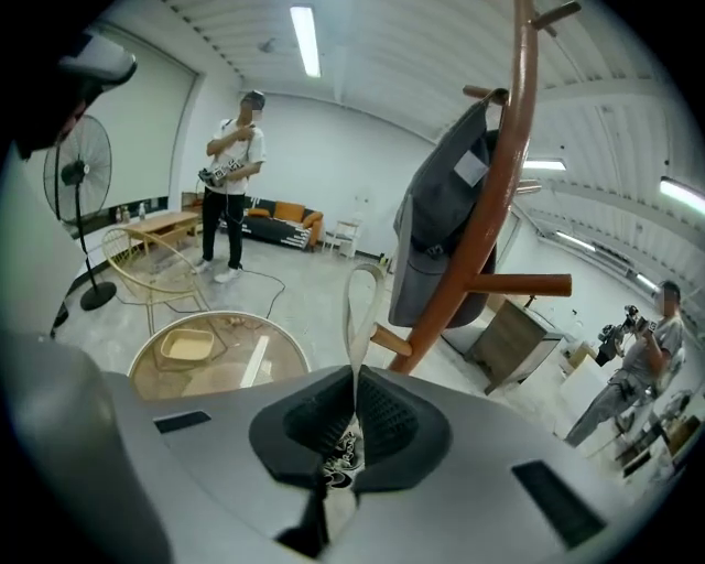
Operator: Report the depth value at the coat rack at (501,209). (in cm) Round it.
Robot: 12 centimetres.
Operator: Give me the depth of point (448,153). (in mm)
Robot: 133 millimetres.
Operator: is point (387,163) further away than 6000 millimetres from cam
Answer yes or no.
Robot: No.
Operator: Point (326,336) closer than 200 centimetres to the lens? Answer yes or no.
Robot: Yes.
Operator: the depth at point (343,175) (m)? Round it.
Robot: 3.40 metres.
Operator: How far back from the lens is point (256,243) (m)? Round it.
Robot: 2.93 metres.
